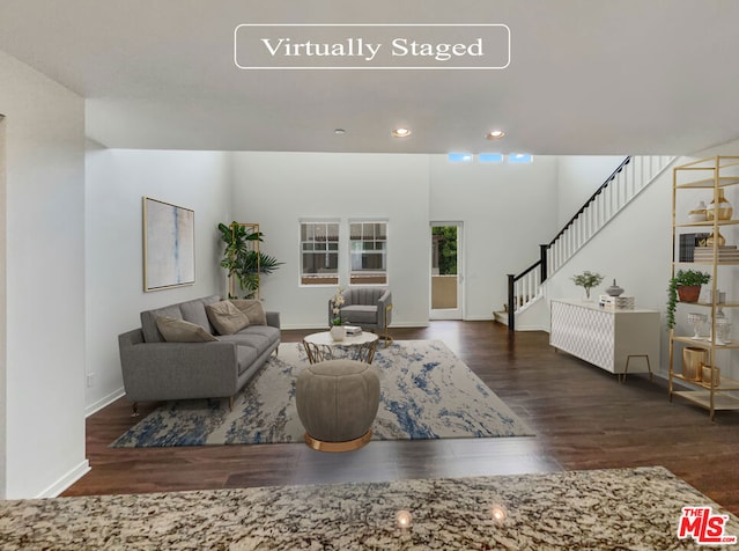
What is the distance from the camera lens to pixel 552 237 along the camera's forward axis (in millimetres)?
8532

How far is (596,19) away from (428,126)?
4.94ft

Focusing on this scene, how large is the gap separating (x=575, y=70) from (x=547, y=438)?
2.53 meters

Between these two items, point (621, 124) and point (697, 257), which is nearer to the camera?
point (621, 124)

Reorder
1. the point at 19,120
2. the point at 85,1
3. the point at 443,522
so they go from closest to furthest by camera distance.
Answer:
1. the point at 443,522
2. the point at 85,1
3. the point at 19,120

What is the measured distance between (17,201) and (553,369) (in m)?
5.21

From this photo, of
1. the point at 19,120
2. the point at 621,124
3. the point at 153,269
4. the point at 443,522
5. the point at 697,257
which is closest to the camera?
the point at 443,522

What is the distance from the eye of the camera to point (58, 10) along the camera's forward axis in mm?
1650

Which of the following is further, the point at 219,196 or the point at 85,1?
the point at 219,196

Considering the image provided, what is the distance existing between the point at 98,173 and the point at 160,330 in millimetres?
1579

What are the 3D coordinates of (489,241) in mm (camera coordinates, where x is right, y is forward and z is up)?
(2645, 8589, 749)

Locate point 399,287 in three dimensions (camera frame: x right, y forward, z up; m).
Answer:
(0.60, 7.80, -0.24)

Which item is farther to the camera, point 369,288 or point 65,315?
point 369,288

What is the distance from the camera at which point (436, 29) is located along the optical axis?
1.79 metres

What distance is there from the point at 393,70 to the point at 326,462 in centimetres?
249

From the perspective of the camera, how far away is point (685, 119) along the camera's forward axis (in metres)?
2.99

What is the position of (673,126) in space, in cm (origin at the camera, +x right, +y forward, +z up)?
(245, 314, 120)

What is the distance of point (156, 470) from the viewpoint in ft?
8.41

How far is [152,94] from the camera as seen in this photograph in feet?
8.23

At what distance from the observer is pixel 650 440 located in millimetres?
2963

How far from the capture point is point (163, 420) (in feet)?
10.8

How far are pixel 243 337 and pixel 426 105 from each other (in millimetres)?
3121

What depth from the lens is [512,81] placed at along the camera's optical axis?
232cm
